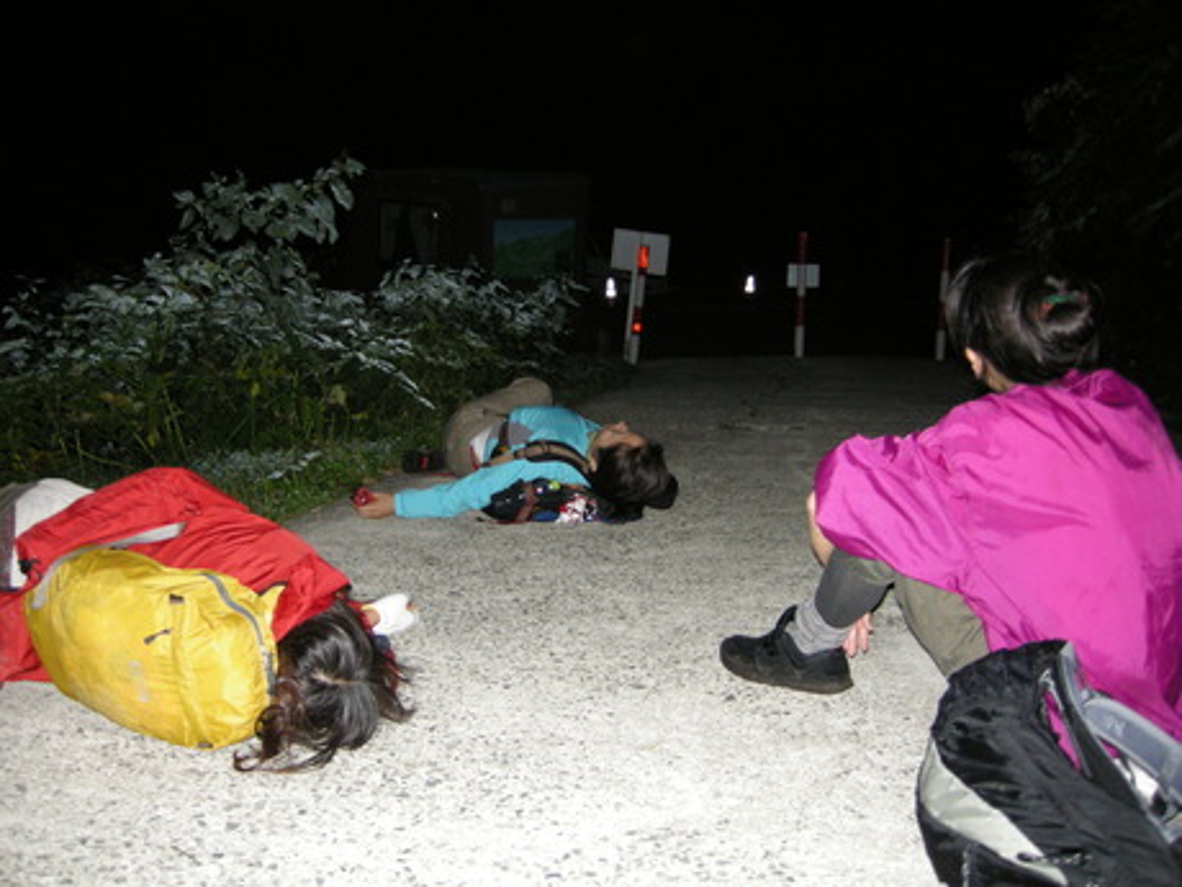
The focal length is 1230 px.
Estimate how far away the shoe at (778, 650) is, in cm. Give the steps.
Opposite edges: (720, 645), (850, 669)
True size across the line of sight: about 25.7 cm
Apparent size = sqrt((850 - 720)^2 + (669 - 645)^2) = 132 px
Distance = focal length * true size / apparent size = 1230 * 25.7 / 132 = 239.5 cm
